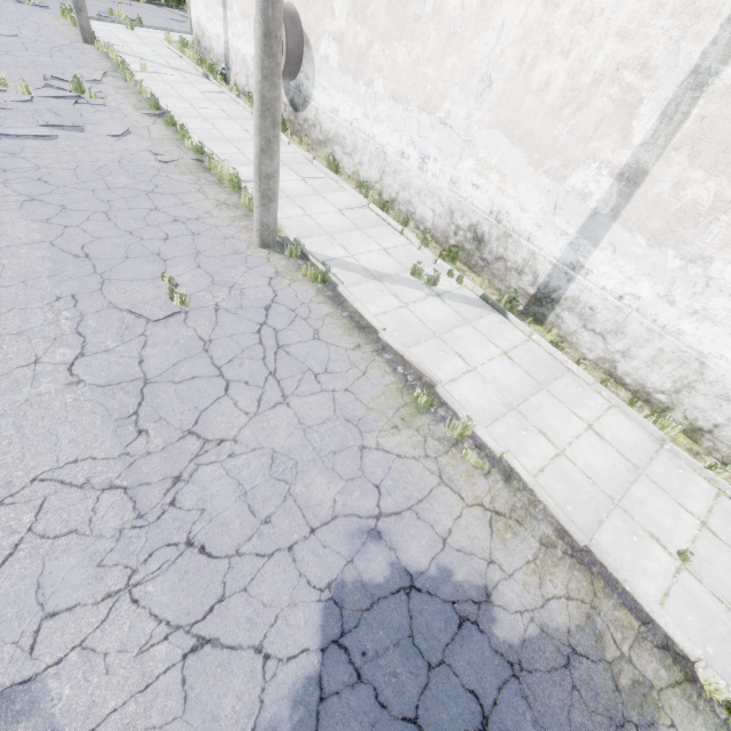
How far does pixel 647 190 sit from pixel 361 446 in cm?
638

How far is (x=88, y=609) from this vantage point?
11.3 ft

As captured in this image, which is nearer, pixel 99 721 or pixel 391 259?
pixel 99 721

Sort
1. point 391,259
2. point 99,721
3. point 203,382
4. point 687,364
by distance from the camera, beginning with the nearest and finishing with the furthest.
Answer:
point 99,721
point 203,382
point 687,364
point 391,259

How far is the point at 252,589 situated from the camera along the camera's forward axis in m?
3.81

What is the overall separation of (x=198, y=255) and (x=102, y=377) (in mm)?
3368

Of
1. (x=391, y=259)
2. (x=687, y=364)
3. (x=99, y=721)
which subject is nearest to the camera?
(x=99, y=721)

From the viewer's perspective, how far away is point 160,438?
470 centimetres

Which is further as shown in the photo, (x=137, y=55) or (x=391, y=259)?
(x=137, y=55)

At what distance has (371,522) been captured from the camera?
4539 mm

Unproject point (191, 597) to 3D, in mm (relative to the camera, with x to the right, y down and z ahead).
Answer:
(-1742, 2325, 3656)

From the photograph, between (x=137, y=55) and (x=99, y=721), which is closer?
(x=99, y=721)

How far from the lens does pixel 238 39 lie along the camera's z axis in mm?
14438

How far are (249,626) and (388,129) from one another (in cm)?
1122

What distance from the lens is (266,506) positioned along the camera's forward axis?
4402 millimetres

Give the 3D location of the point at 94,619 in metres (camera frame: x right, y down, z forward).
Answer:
(-2.52, 2.36, 3.39)

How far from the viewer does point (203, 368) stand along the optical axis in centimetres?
558

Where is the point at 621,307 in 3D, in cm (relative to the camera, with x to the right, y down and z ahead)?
(491, -111, 700)

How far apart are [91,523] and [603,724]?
5.66m

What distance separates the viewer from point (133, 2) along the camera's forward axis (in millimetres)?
24516

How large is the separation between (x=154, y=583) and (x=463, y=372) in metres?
5.39

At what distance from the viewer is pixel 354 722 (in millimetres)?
3301

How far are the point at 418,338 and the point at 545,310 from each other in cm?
326
